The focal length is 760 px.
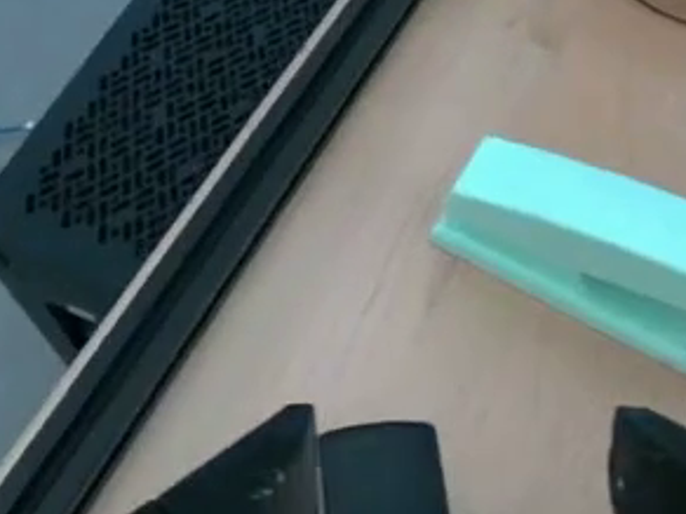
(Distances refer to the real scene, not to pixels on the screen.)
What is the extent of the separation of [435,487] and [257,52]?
1.807 feet

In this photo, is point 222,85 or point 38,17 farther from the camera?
point 38,17

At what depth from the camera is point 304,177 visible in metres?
0.28

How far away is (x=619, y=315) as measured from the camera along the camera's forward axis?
0.831 feet

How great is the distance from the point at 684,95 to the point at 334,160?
0.493ft

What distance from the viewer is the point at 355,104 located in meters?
0.30

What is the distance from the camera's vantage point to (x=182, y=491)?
77 millimetres

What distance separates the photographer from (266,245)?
26.6 centimetres

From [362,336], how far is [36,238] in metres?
0.41

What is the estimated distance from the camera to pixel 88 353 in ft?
0.76

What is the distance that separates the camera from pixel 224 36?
0.68 meters

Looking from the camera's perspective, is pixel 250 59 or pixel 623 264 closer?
pixel 623 264

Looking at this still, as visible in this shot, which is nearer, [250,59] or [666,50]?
[666,50]

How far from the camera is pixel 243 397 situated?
24.1 cm

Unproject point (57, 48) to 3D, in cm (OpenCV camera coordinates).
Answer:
(-50.5, -37.0, 140.0)

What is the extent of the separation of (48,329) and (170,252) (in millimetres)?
602

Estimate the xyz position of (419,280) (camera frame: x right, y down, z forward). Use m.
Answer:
(0.027, 0.008, 0.263)

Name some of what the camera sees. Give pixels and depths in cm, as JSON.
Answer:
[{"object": "mint-green stapler", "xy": [628, 287], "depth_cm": 23.6}, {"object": "black perforated rail", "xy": [217, 78], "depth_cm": 65.5}]
